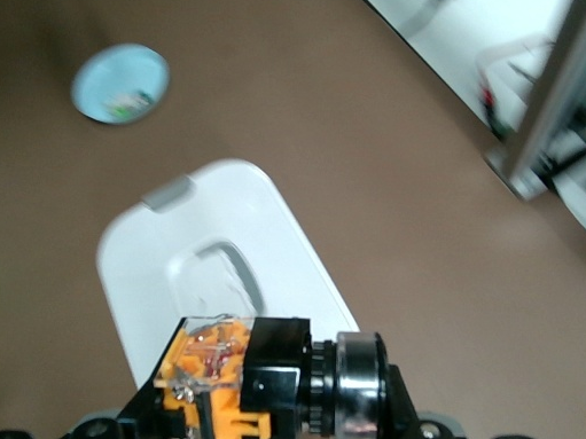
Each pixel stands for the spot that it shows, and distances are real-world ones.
Question: From the spot at pixel [404, 155], how far is the spot at pixel [151, 0]?
Answer: ~70.2 cm

Question: From the spot at pixel [331, 289], how far is the spot at pixel [360, 116]?
Answer: ~39.1 cm

Question: From the spot at pixel [217, 359], how far is the spot at pixel [570, 319]?
Answer: ~58.8 cm

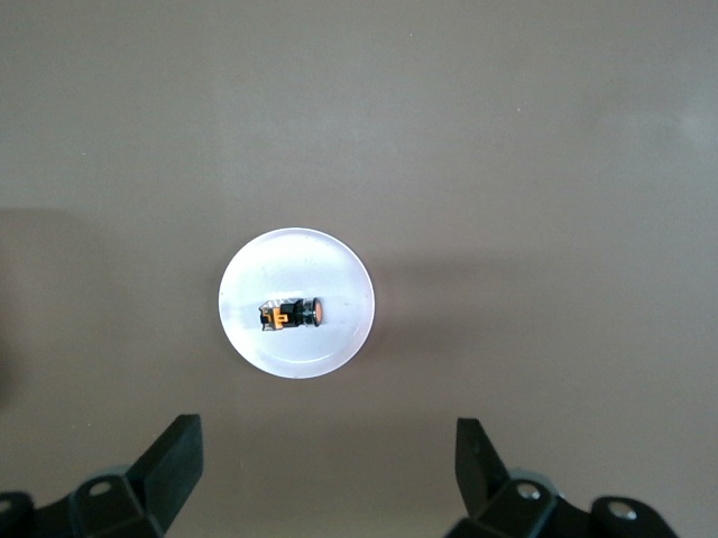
Question: From the spot at pixel [139, 438], how far is the spot at pixel [316, 429]?
Answer: ~23.3 cm

Question: From the spot at pixel [49, 278], how far is the spot at pixel [390, 233]?
Answer: ~41.9 cm

Question: From the spot at pixel [309, 172], how far is the spot at pixel [541, 177]?
Answer: ~27.6 cm

